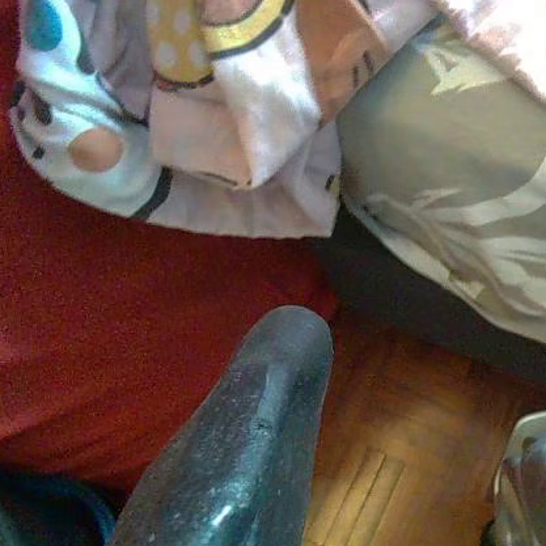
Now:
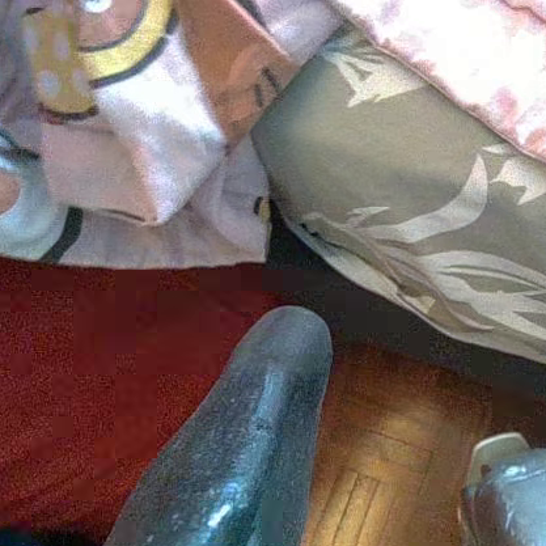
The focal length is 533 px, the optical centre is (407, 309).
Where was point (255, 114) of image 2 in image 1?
[350, 94]
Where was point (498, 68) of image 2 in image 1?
out of view
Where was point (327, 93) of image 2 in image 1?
[414, 81]
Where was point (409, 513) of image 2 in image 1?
[432, 497]
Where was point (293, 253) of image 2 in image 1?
[351, 233]
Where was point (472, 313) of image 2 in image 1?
[522, 298]
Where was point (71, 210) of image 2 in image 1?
[163, 173]
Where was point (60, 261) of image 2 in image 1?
[148, 219]
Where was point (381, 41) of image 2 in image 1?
[472, 34]
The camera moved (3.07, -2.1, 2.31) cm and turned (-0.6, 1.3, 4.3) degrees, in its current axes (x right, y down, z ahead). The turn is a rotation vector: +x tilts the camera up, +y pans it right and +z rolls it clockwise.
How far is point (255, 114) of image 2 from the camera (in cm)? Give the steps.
Same point in image 1: (350, 94)
Lens distortion: small
Without the rotation = (350, 94) rotated by (0.6, -1.3, -4.3) degrees = (321, 92)
Parallax in x = 321 - 255 = 66 px
Pixels from centre = 321 - 407 = -86 px
Depth = (focal length · move right - pixels from centre · move ahead) / parallax = (533 · 3.07 - (-86) · 2.31) / 66 = (1636.31 - (-198.66)) / 66 = 1834.97 / 66 = 27.8 cm
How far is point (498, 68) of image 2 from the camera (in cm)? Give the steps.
Same point in image 1: out of view, so can't triangulate
Depth ≈ 26.1 cm
